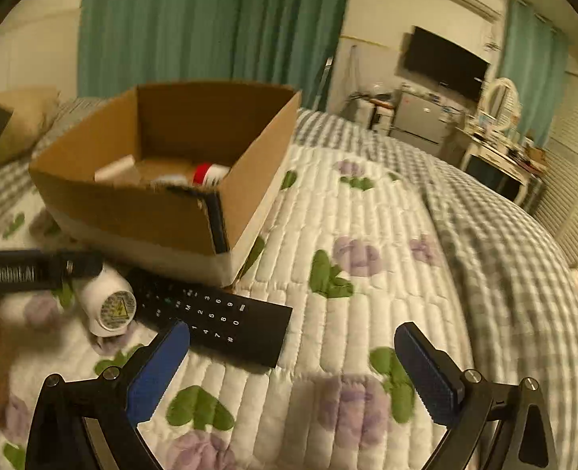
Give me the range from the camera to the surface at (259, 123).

I'd say 10.3 inches.

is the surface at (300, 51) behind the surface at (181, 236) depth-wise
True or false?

True

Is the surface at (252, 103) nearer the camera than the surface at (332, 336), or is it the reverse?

The surface at (332, 336), it seems.

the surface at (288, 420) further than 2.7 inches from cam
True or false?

True

